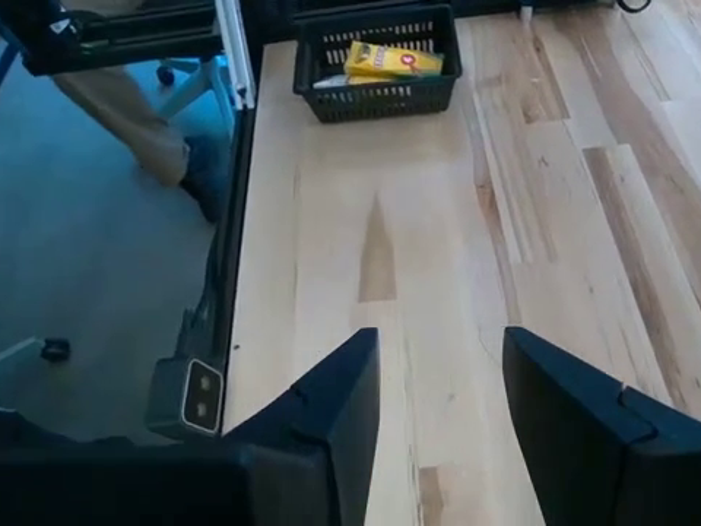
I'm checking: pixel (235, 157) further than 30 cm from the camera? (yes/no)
yes

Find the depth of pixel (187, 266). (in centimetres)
approx. 147.7 cm

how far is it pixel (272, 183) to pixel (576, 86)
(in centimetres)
approx. 31.9 cm

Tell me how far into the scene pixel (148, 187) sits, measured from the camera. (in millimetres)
approx. 1679 mm

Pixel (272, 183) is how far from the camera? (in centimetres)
approx. 46.3 cm

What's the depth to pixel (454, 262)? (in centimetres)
approx. 38.5 cm

